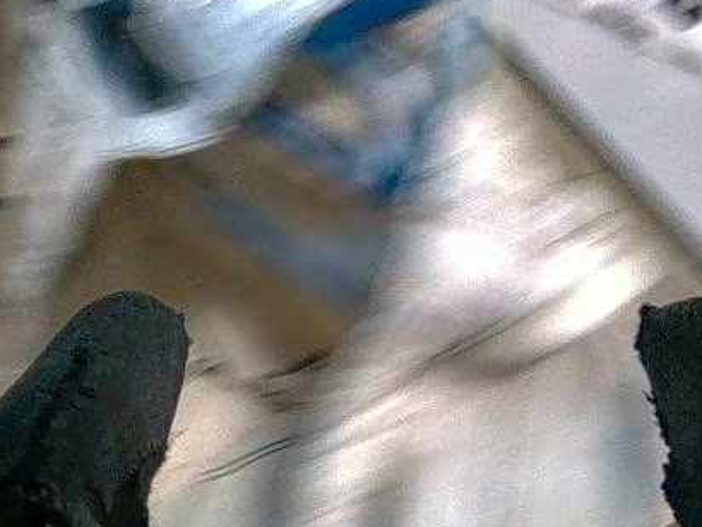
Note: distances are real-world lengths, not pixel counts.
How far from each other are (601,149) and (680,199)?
0.081 metres

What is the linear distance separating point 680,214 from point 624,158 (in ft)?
0.232

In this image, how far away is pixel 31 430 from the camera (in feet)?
0.210

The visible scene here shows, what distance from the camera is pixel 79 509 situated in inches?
2.65

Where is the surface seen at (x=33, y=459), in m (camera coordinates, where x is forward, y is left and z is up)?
(0.063, 0.029, -0.018)

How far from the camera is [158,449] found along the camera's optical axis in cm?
9.5

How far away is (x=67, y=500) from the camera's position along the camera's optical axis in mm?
66

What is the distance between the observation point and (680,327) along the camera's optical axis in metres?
0.094

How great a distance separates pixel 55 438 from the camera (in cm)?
6.7

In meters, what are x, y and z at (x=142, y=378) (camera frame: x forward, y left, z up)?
(0.086, 0.026, -0.014)

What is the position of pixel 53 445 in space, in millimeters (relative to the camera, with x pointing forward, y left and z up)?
(66, 29, -18)

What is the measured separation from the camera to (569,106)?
0.630 meters

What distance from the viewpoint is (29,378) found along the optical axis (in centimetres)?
7.1

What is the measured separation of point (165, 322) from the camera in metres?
0.092
